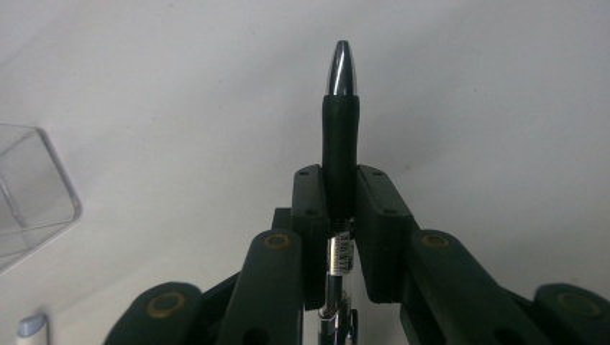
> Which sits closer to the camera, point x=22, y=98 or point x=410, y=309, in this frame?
The nearer one is point x=410, y=309.
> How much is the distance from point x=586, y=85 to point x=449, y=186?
5.9 cm
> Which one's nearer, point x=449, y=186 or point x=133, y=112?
Point x=449, y=186, by the look of it.
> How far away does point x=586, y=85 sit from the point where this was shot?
11.3 cm or so.
